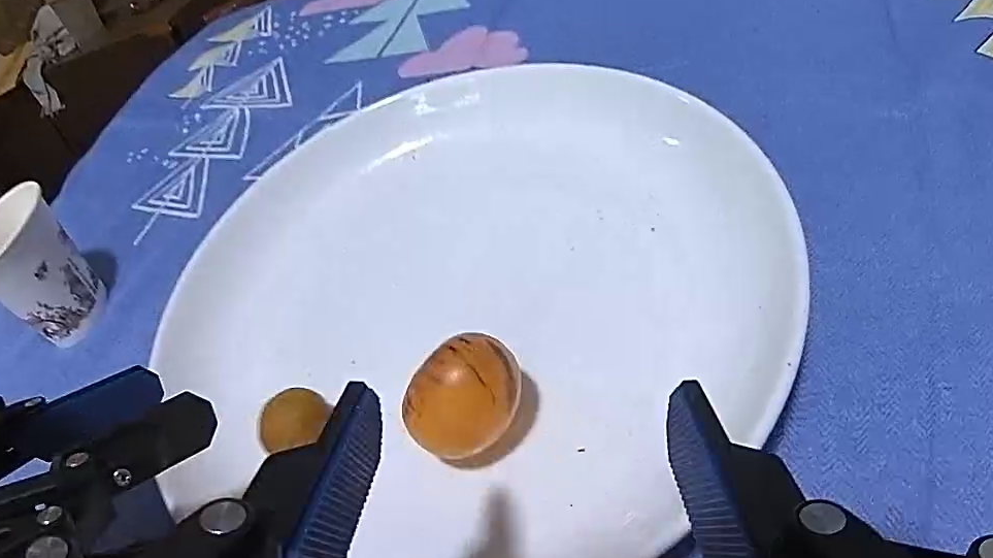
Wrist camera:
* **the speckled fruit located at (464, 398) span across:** 0.041 m
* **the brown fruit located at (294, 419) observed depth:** 0.202 m
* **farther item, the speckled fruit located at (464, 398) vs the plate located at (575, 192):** the plate
